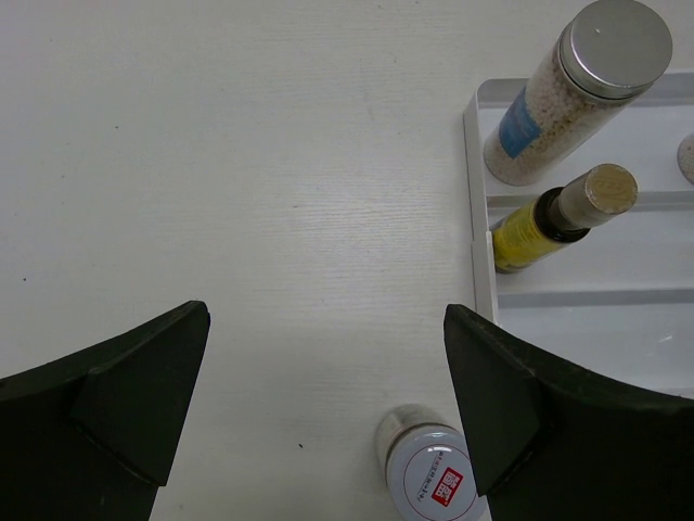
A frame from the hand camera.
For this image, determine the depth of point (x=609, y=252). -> Roughly 14.4 inches.
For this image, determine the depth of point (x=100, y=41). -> Roughly 15.9 inches.
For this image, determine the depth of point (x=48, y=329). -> Roughly 14.2 inches.
